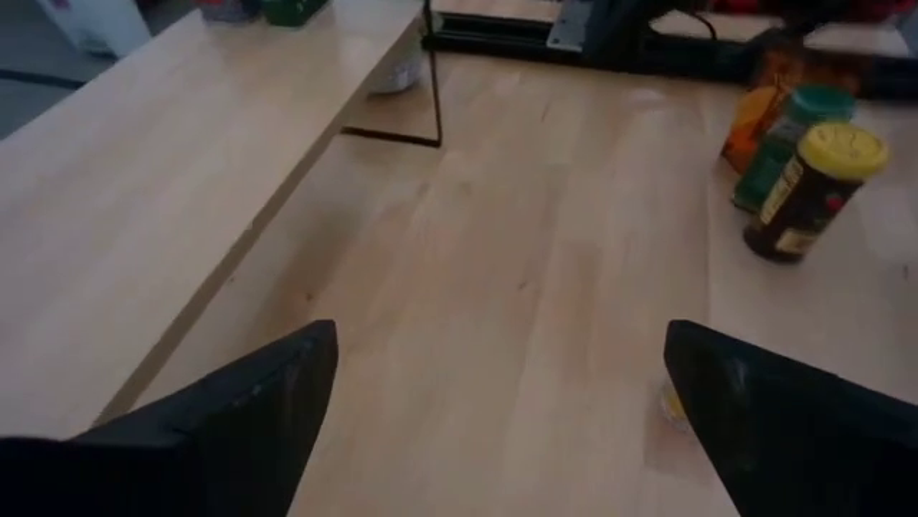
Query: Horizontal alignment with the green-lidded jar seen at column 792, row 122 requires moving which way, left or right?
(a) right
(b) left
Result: (a)
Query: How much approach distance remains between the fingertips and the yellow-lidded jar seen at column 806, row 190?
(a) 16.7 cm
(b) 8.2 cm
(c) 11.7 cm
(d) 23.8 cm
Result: (d)
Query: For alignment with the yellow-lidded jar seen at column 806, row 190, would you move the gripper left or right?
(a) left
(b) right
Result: (b)
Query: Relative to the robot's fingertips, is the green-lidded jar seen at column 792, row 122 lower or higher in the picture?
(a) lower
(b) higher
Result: (b)
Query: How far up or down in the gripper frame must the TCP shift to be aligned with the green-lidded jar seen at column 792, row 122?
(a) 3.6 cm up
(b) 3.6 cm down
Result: (a)
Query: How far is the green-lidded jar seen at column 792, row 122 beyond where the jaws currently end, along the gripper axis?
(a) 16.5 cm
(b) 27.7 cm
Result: (b)
